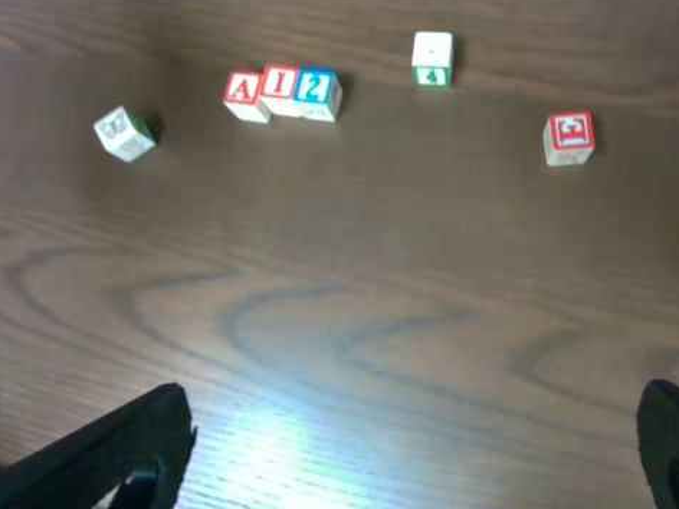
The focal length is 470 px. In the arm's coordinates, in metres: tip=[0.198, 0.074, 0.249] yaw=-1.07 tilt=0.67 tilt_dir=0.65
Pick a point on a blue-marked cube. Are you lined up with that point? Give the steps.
Blue-marked cube: pixel (320, 94)
Where the gripper would land if lowered straight down: (450, 377)
Gap right in the image ~ -0.099 m
Gap up in the image ~ 0.219 m
Image right, in the arm's axes = (cos(yaw), sin(yaw)) = (cos(-1.07), sin(-1.07)) = (0.480, -0.877)
Image up, in the arm's axes = (-sin(yaw), cos(yaw)) = (0.877, 0.480)
Move = gap right * image right + gap up * image up = -0.099 * (0.480, -0.877) + 0.219 * (0.877, 0.480) = (0.145, 0.192) m
Target = tip + move = (0.198, 0.074) + (0.145, 0.192) = (0.343, 0.266) m
Distance to move = sqrt(0.145**2 + 0.192**2) = 0.241 m
Lined up (within 0.02 m)? 0.241 >= 0.02, so no
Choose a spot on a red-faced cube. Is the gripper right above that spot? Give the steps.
Red-faced cube: pixel (240, 98)
Where the gripper would land if lowered straight down: (450, 377)
Gap right in the image ~ -0.166 m
Gap up in the image ~ 0.221 m
Image right, in the arm's axes = (cos(yaw), sin(yaw)) = (cos(-1.07), sin(-1.07)) = (0.480, -0.877)
Image up, in the arm's axes = (-sin(yaw), cos(yaw)) = (0.877, 0.480)
Move = gap right * image right + gap up * image up = -0.166 * (0.480, -0.877) + 0.221 * (0.877, 0.480) = (0.114, 0.252) m
Target = tip + move = (0.198, 0.074) + (0.114, 0.252) = (0.312, 0.326) m
Distance to move = sqrt(0.114**2 + 0.252**2) = 0.277 m
Lined up (within 0.02 m)? 0.277 >= 0.02, so no
